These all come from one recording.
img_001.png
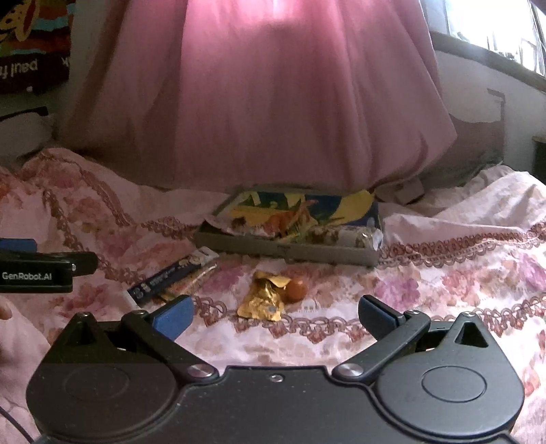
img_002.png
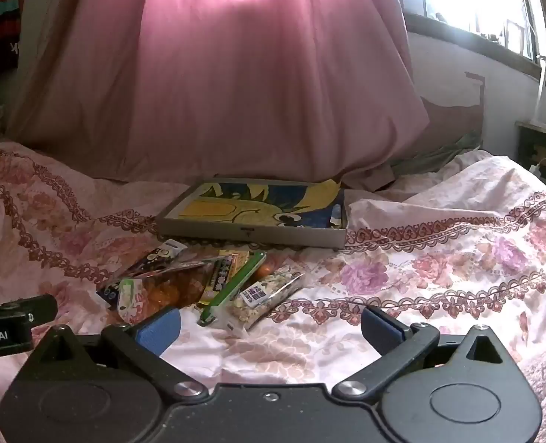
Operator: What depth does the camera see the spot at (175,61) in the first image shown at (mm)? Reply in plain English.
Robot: Roughly 696 mm.
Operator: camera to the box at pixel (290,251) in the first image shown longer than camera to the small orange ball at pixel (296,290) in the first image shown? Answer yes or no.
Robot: Yes.
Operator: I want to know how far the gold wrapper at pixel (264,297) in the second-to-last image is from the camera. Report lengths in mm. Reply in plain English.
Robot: About 380 mm from the camera.
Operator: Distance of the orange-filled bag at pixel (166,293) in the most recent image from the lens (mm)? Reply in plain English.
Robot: 339 mm or so.
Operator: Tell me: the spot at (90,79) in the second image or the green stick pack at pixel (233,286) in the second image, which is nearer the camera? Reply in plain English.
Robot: The green stick pack at pixel (233,286) in the second image is the nearer one.
